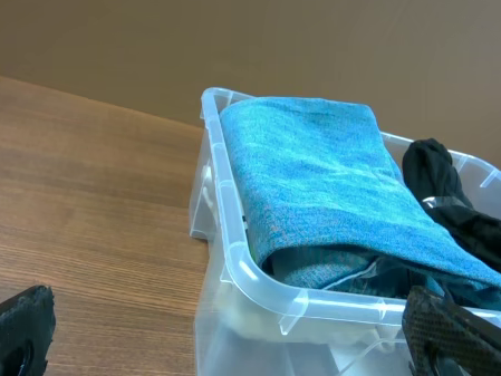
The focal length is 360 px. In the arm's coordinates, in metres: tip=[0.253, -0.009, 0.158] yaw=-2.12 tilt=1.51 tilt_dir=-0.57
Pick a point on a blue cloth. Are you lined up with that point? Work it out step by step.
Blue cloth: pixel (346, 237)
Spot straight below the gripper: below the image
Error right in the image ≈ 0.082 m
Error up in the image ≈ 0.098 m
Image right, in the arm's axes = (cos(yaw), sin(yaw)) = (cos(-2.12), sin(-2.12)) = (-0.522, -0.853)
Image up, in the arm's axes = (-sin(yaw), cos(yaw)) = (0.853, -0.522)
Move = error right × image right + error up × image up = 0.082 × (-0.522, -0.853) + 0.098 × (0.853, -0.522) = (0.041, -0.121) m
New position = tip + move = (0.253, -0.009) + (0.041, -0.121) = (0.294, -0.130) m
Distance to move = √(0.041² + (-0.121)²) = 0.128 m
Lined up (within 0.02 m)? 0.128 ≥ 0.02, so no
